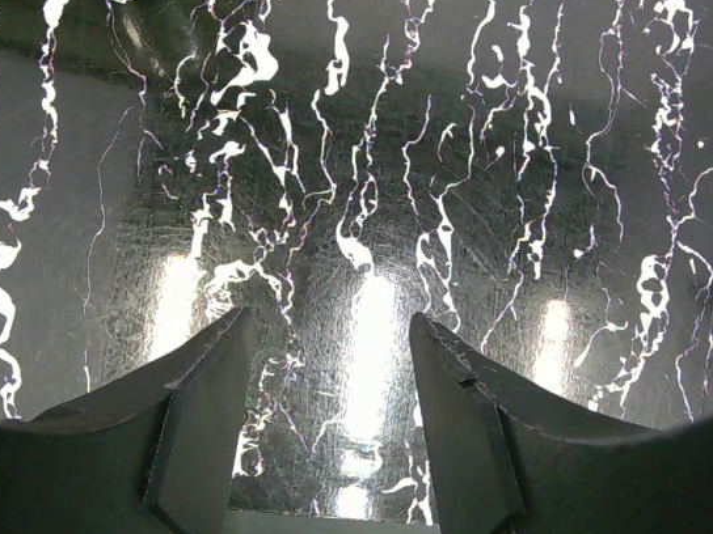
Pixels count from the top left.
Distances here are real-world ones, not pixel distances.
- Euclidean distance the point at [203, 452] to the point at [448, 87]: 12.1 inches
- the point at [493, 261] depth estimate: 13.8 inches
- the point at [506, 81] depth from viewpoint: 13.8 inches
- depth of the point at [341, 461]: 13.2 inches
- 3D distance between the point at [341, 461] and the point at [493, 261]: 6.6 inches
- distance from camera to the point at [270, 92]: 12.8 inches
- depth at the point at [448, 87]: 13.6 inches
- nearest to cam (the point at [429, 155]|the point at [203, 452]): The point at [203, 452]
